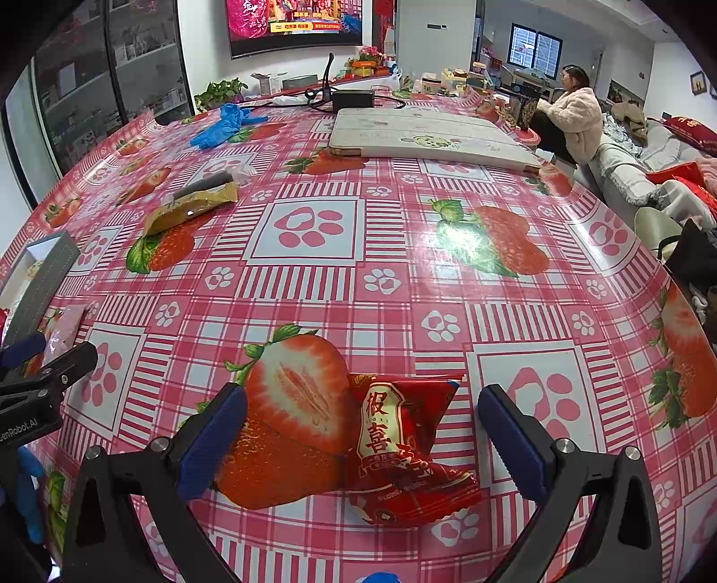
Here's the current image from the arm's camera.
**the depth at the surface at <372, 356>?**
Depth: 0.125 metres.

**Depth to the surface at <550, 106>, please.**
The depth is 1.048 metres.

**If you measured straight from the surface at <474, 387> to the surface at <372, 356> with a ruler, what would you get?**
Close to 0.049 metres.

